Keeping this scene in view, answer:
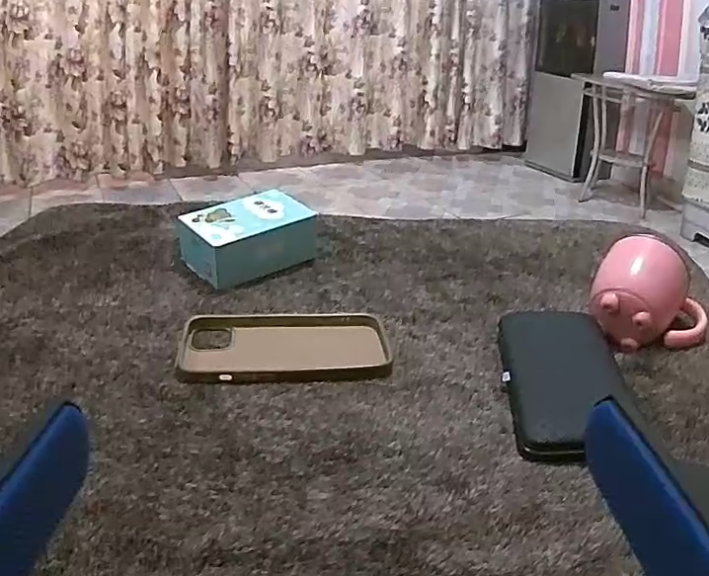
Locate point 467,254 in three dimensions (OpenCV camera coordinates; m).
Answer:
(0.108, -0.031, 0.576)

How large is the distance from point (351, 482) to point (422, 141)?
9.198ft

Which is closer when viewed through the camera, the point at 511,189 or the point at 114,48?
the point at 114,48

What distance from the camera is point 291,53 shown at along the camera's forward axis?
2510 millimetres

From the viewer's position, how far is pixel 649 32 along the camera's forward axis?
2532 mm

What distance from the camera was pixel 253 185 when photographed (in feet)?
8.100

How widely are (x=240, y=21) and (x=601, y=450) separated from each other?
8.385 ft

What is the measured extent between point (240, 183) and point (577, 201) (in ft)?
4.715

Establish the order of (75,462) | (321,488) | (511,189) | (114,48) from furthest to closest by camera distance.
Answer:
(511,189) > (114,48) > (321,488) > (75,462)

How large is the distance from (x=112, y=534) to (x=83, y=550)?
0.059 ft

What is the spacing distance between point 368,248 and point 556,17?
266.0 centimetres

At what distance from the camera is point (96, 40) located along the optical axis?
2100mm

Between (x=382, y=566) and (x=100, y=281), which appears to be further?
(x=100, y=281)

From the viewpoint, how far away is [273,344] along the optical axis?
442 millimetres

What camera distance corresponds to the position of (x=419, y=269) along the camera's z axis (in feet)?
1.805

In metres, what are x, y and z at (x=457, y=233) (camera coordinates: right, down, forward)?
(0.105, -0.054, 0.610)

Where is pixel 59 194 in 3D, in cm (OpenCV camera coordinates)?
(-117.7, -35.4, 221.6)

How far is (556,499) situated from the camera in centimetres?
30.4

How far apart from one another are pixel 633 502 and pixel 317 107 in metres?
2.732

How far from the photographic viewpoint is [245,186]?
2.432 m

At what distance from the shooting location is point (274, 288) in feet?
1.684

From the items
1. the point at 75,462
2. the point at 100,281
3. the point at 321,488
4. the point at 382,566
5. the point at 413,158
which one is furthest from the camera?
the point at 413,158

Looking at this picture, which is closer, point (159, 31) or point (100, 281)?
point (100, 281)
